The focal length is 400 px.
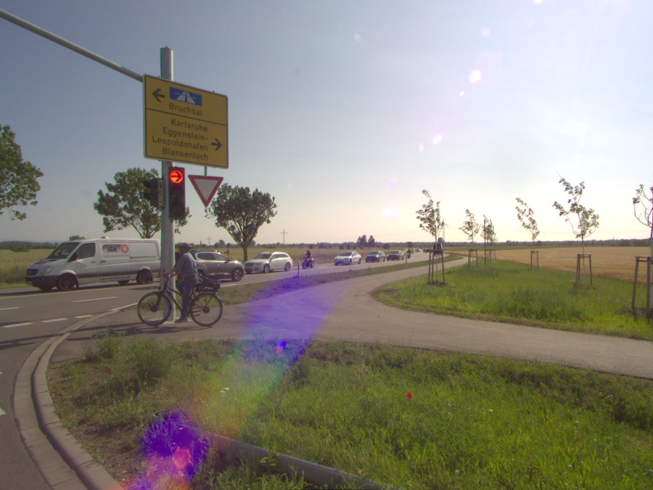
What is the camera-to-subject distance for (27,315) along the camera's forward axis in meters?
9.93

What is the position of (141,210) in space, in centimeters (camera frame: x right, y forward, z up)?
(-1672, 3648, 298)

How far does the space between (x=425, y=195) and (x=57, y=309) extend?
16.9 meters

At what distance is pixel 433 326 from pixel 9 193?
32.0 metres

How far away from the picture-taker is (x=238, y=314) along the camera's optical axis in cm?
1070

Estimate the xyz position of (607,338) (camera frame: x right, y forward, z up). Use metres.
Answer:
(6.14, 8.60, -1.95)

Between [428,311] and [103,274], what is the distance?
49.8 ft

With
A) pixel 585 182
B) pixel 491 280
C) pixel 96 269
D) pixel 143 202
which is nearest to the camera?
pixel 96 269

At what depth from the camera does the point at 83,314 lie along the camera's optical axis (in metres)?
10.0

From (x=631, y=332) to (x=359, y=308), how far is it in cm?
691

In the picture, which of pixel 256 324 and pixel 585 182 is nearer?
pixel 256 324

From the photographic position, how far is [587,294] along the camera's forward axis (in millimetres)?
17769

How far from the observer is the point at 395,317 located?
10.7 meters

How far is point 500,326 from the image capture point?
9.86 meters

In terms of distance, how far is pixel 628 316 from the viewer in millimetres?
11913

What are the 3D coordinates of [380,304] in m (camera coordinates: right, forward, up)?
(1.88, 13.83, -1.98)

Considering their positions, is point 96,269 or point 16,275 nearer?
point 96,269

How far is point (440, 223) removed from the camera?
21.1 m

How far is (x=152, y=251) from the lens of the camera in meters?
21.2

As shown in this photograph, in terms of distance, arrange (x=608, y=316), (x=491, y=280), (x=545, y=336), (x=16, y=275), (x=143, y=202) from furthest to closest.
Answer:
1. (x=143, y=202)
2. (x=16, y=275)
3. (x=491, y=280)
4. (x=608, y=316)
5. (x=545, y=336)

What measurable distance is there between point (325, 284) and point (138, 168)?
26538 millimetres

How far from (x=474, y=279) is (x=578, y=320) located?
14577mm

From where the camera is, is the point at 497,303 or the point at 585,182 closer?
the point at 497,303
